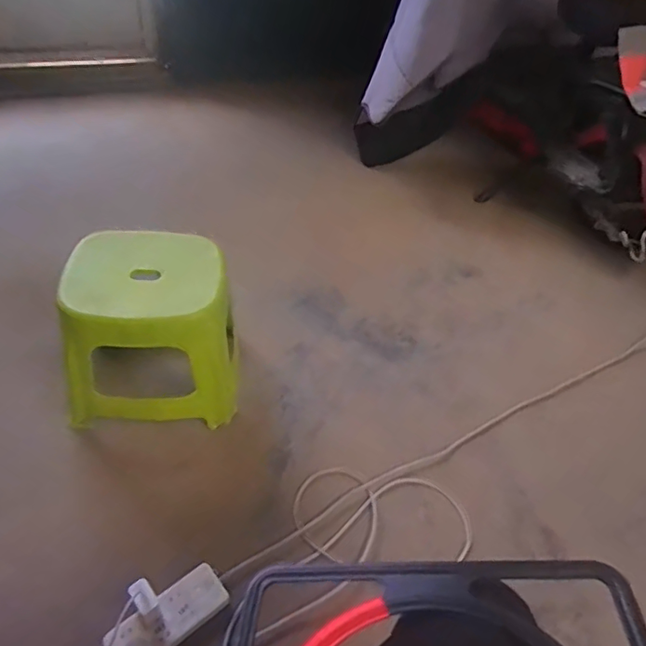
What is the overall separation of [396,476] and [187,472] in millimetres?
434

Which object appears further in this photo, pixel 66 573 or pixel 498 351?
pixel 498 351

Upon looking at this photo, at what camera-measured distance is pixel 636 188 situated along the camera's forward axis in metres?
1.591

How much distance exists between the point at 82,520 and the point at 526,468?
2.999 feet

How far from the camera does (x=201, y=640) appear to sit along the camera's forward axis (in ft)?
2.877

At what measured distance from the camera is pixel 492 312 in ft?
5.186

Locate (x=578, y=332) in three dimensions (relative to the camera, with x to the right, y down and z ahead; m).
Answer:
(0.736, 0.028, 1.549)

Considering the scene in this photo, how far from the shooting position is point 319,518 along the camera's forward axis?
3.456 ft

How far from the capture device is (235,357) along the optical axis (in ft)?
4.432

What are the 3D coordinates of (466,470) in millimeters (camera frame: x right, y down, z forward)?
(313, 321, 1171)

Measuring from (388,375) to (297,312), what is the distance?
1.144ft

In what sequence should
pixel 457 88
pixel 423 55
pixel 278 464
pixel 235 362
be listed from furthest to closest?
pixel 457 88, pixel 423 55, pixel 235 362, pixel 278 464

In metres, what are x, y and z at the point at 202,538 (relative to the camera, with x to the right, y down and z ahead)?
(-0.239, 0.427, 1.066)

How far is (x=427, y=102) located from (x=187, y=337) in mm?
1561

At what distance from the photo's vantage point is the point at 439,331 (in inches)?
59.85

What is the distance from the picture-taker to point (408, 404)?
126.0cm

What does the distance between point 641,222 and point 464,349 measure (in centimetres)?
68.2

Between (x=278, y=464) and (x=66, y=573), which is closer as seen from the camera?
(x=66, y=573)

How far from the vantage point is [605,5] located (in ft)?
4.839

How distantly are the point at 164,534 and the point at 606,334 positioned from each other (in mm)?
1290

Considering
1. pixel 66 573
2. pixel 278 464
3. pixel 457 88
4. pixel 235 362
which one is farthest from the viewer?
pixel 457 88

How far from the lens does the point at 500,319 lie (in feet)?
5.136
